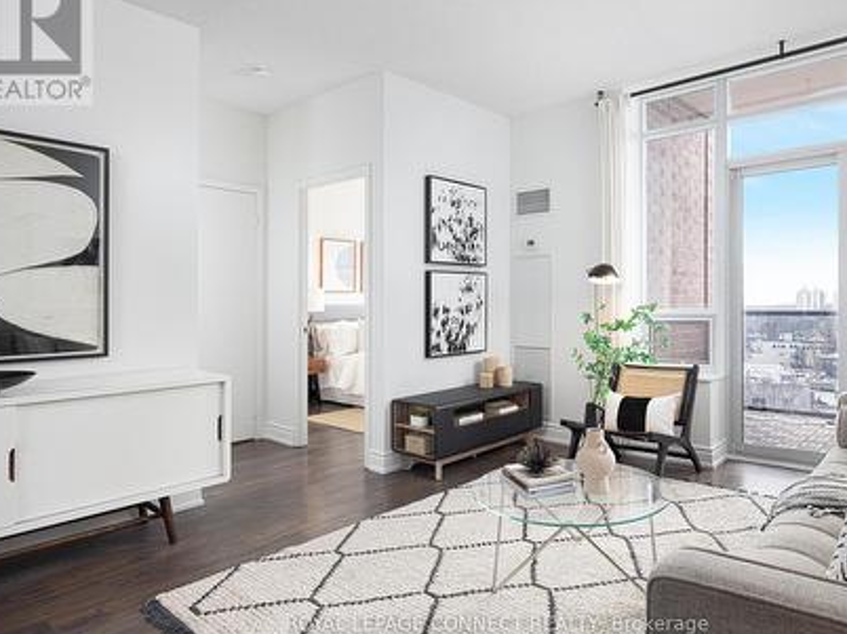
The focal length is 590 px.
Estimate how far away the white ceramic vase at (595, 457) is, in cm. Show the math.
Opposite edges: (594, 427), (596, 495)
True size ≈ 28.4 cm
Size in pixels = sqrt((596 - 594)^2 + (495 - 427)^2) = 68 px
Depth = focal length * true size / size in pixels = 590 * 28.4 / 68 = 246.4 cm
